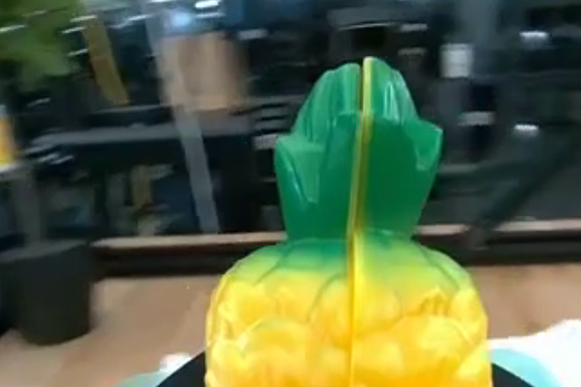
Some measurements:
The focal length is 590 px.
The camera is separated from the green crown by 8 centimeters.
